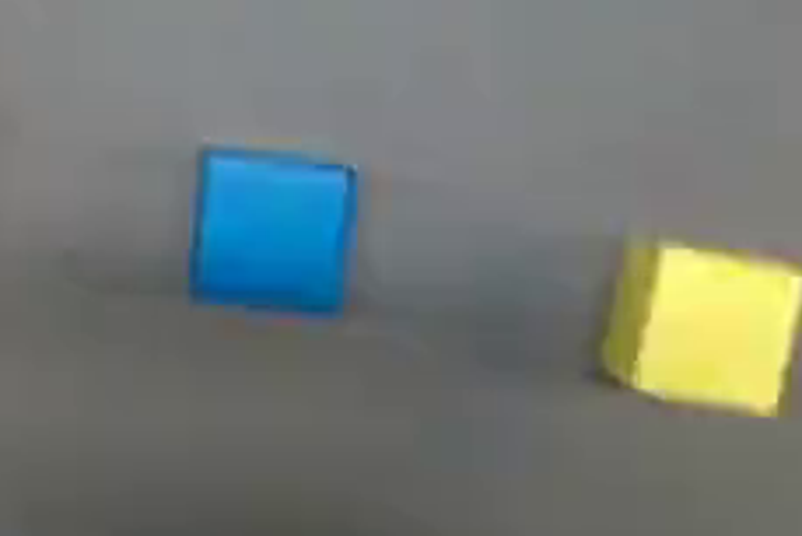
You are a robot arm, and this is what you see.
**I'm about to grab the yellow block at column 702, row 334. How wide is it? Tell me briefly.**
Maybe 60 mm.

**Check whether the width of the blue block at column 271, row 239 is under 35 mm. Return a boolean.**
False

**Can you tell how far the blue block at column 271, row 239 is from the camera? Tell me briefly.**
I'd estimate 443 mm.

